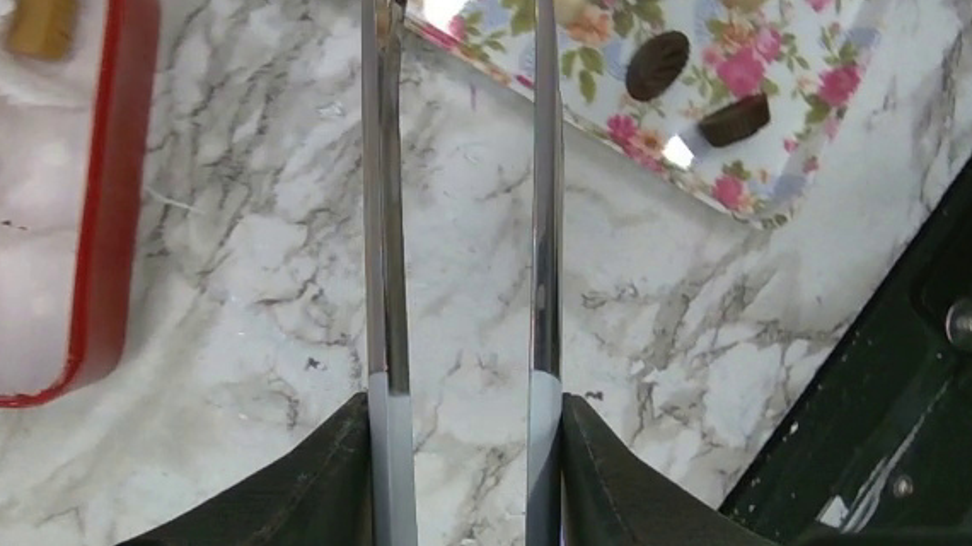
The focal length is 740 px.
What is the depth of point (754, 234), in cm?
38.4
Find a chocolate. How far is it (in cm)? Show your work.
Position in the image: (660, 58)
Opposite edges: (628, 92), (685, 36)
Apparent span = √((685 - 628)² + (92 - 36)²) = 80 px
True span ≈ 3.6 cm
Depth = focal length · true span / apparent span = 740 · 3.6 / 80 = 33.3 cm
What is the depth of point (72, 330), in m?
0.262
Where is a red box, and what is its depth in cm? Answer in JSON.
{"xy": [133, 7], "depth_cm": 27.8}
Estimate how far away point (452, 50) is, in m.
0.329
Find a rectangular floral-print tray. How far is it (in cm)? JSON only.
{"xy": [786, 52], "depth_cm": 38.0}
